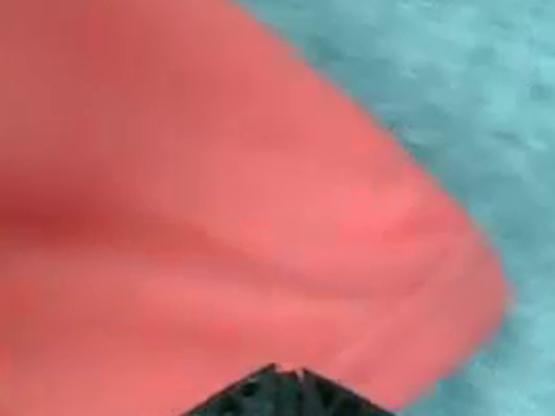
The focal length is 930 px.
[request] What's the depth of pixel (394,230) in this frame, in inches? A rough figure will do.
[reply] 8 inches.
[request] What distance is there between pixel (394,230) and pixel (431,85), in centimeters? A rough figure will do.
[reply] 3 centimeters.
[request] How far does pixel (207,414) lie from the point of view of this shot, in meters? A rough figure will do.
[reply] 0.11 meters.
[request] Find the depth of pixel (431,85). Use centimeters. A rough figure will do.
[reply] 20 centimeters.
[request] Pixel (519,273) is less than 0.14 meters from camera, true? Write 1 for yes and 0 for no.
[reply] 0
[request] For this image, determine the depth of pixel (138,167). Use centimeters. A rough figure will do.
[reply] 19 centimeters.
